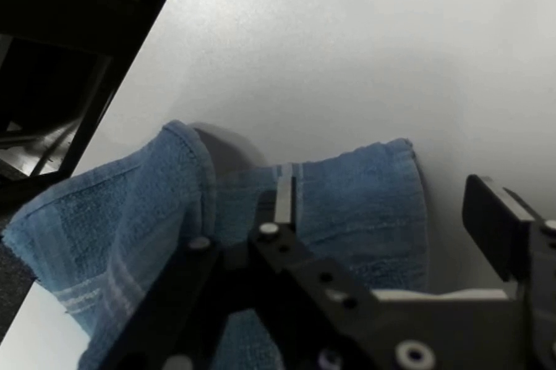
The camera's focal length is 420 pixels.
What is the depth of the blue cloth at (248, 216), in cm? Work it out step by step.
Real size: about 18.9 cm
Edge pixels: (32, 269), (419, 176)
Size in pixels = sqrt((419 - 32)^2 + (269 - 176)^2) = 398 px
Depth = focal length * real size / size in pixels = 420 * 18.9 / 398 = 19.9 cm
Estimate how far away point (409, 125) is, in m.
0.20
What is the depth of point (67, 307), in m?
0.21
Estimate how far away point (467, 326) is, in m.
0.08
